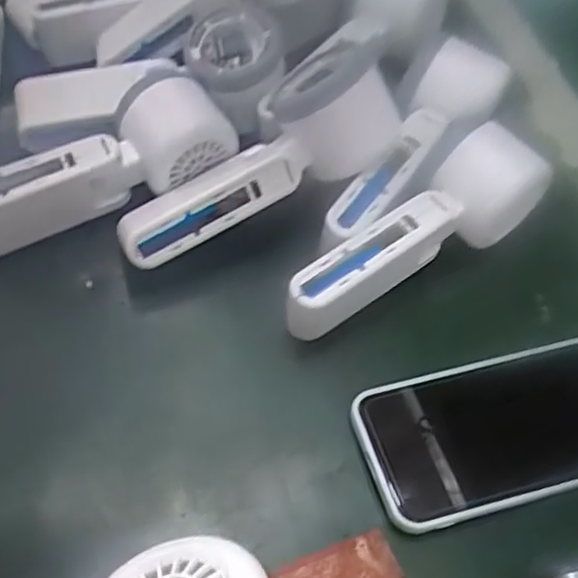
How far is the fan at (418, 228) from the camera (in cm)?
35.2
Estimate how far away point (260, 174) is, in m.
0.33
